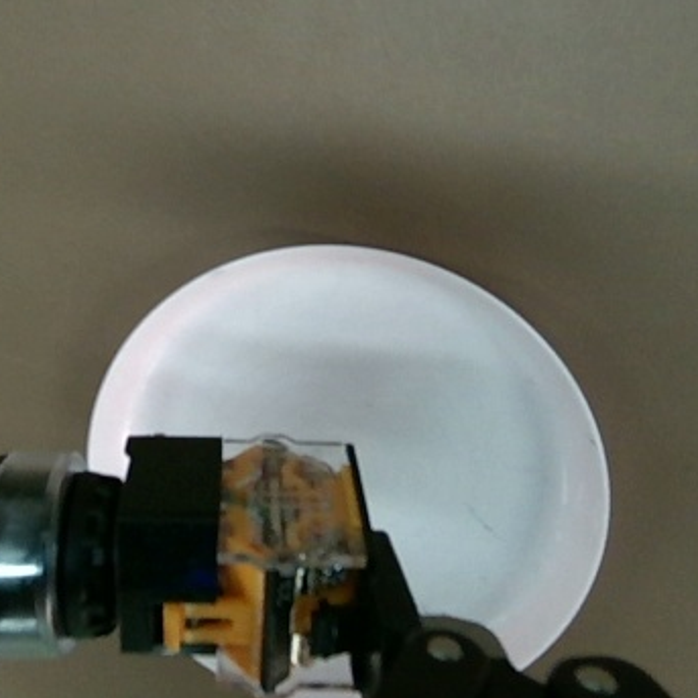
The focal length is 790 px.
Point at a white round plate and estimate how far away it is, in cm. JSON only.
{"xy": [373, 349], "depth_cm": 28.2}
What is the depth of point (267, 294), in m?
0.285
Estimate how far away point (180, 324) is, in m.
0.292
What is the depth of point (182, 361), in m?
0.300
